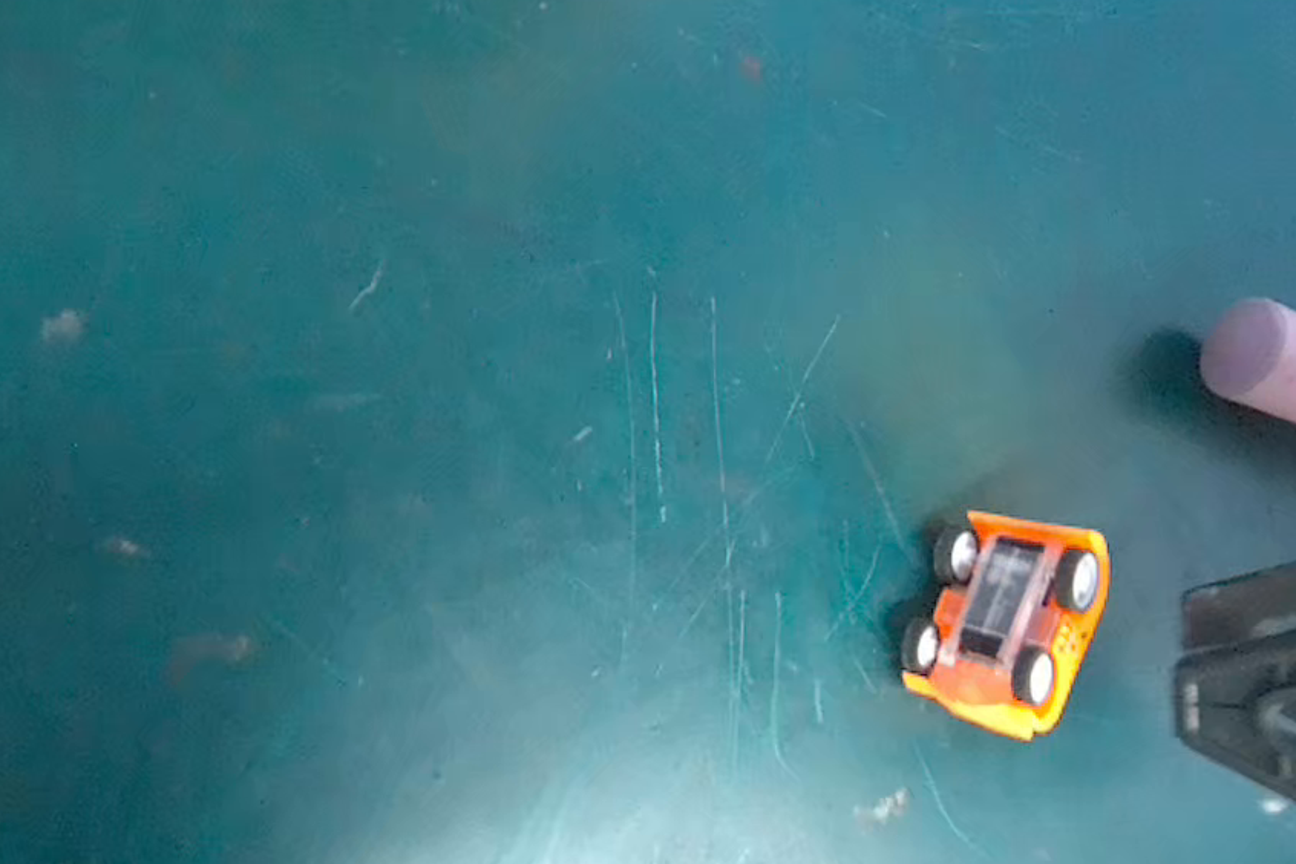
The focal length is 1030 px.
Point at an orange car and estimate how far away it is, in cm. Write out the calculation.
Position in the image: (1021, 599)
Edge pixels: (968, 722), (1039, 523)
Apparent size = √((1039 - 968)² + (722 - 523)²) = 211 px
Physical size ≈ 4.3 cm
Distance = focal length · physical size / apparent size = 1030 · 4.3 / 211 = 21.0 cm
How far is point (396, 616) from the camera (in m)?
0.194
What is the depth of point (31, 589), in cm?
17.5
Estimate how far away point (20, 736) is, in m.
0.170
